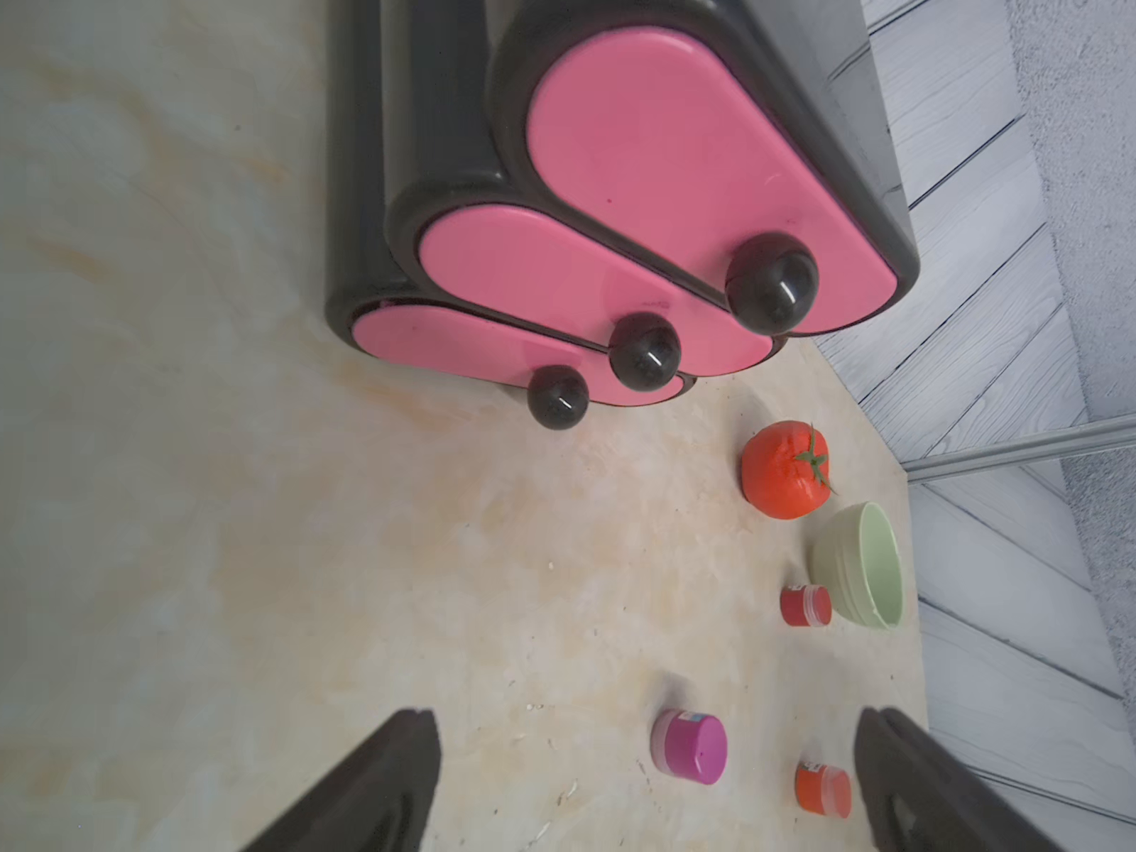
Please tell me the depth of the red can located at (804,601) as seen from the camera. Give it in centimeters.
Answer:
41.2 cm.
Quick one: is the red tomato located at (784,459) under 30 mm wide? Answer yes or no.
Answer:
No.
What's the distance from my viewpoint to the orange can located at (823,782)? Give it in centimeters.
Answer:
36.9 cm.
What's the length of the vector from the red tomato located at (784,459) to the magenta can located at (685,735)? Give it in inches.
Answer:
7.8 in.
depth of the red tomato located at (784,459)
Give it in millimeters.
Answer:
373 mm.
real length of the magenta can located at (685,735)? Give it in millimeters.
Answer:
45 mm.
